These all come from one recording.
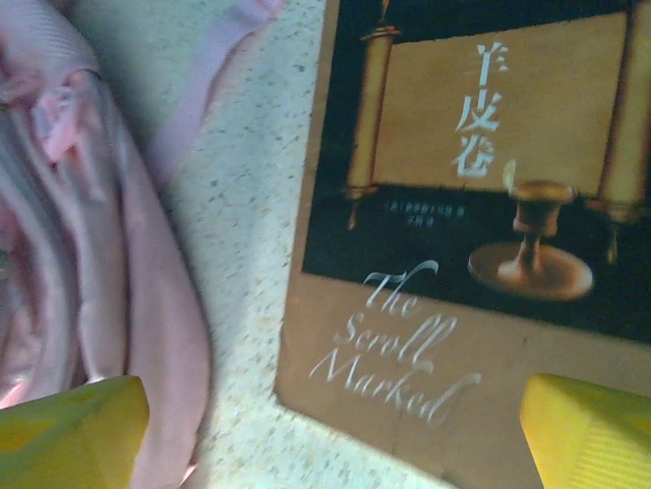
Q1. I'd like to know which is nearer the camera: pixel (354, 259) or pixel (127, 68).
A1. Pixel (354, 259).

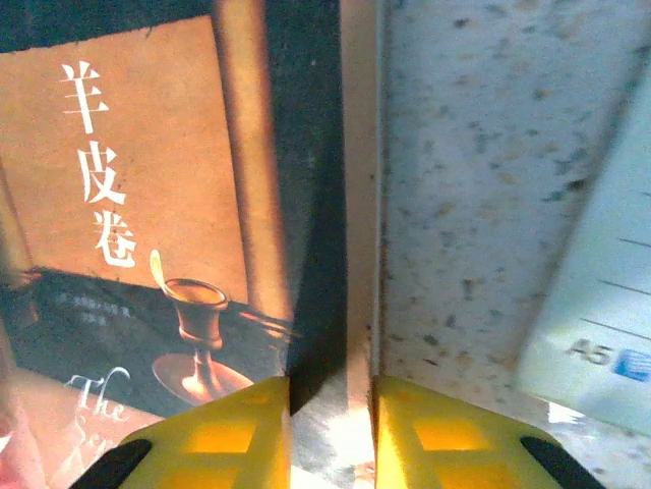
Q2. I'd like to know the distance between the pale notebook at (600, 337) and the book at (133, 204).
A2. Approx. 102 mm.

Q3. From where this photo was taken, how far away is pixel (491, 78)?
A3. Approx. 70 mm.

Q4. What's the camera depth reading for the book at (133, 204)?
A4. Approx. 92 mm.

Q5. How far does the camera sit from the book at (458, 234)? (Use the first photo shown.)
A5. Approx. 148 mm.

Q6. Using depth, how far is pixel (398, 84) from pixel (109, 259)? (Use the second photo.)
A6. Approx. 80 mm.

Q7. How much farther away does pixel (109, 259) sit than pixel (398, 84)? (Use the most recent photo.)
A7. Approx. 24 mm.

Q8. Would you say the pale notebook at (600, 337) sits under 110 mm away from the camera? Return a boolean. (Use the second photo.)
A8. True

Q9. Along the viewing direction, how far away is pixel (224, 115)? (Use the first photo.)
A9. Approx. 224 mm.

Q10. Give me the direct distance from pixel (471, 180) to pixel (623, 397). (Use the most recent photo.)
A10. Approx. 52 mm.

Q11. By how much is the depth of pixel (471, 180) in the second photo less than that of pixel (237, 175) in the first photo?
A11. 142 mm.

